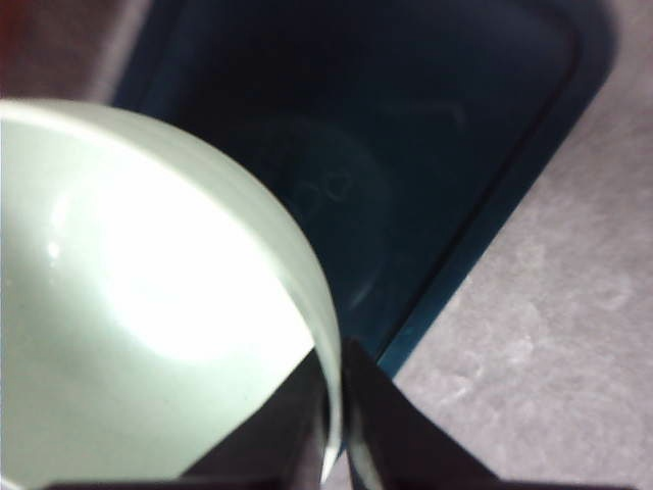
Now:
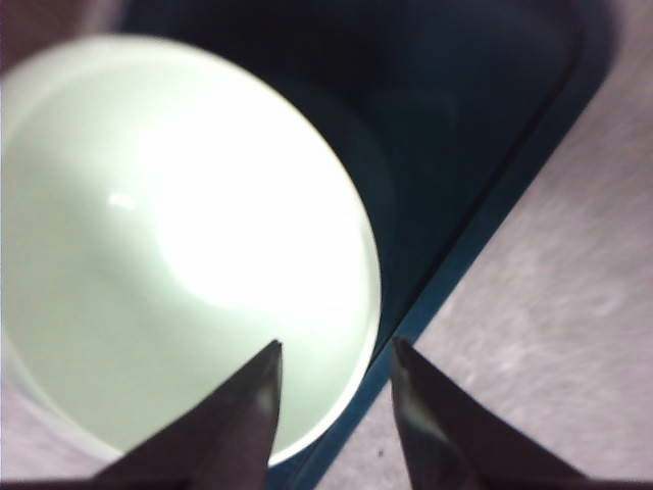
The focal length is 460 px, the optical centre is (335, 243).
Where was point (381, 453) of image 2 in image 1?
hidden
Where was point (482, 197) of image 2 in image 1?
[488, 193]
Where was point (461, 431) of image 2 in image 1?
on the gripper
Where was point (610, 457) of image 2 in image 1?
[622, 453]
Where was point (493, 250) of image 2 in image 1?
[500, 245]
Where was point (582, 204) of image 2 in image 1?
[588, 199]
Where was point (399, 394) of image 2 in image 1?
on the gripper
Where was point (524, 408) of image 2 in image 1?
[535, 402]
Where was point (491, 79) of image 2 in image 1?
[495, 77]
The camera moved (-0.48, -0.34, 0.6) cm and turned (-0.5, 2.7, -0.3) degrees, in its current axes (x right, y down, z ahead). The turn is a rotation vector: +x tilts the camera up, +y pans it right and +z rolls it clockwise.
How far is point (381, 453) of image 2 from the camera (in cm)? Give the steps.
Same point in image 1: hidden, so can't triangulate
Depth: about 21.1 cm
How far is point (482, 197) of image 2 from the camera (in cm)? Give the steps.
Same point in image 1: (488, 193)
Lens distortion: small
Corrected for the turn = (488, 193) rotated by (0.5, -2.7, 0.3) degrees = (465, 190)
Disparity in x = 465 - 482 = -17 px
Pixels from centre = 465 - 335 = 130 px
Depth = (focal length * move right - pixels from centre * move ahead) / disparity = (460 * (-0.48) - 130 * 0.6) / (-17) = (-220.8 - 78) / (-17) = -298.8 / (-17) = 17.6 cm
